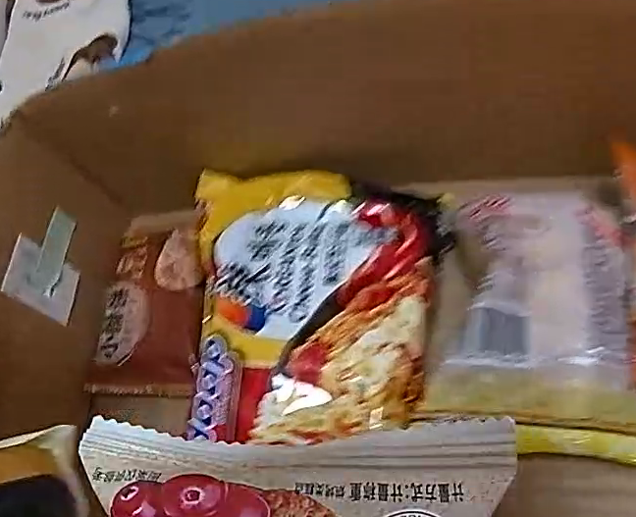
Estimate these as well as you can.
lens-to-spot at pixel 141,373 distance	27.5 centimetres
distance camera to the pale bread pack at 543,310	19.8 centimetres
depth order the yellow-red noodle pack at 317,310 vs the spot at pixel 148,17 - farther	the spot at pixel 148,17
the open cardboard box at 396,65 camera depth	21.8 centimetres
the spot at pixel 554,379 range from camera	18.8 centimetres
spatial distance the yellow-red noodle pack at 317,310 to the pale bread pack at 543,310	8.5 centimetres
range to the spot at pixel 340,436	21.0 centimetres
